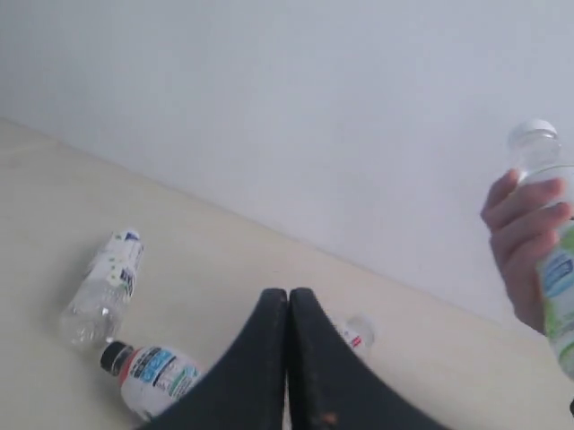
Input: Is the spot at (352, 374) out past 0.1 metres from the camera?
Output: no
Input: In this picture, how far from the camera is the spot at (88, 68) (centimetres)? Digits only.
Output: 87.1
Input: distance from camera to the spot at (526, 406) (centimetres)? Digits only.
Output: 52.9
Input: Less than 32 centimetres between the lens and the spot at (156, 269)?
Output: no
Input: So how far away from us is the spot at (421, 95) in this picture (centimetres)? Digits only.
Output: 58.8
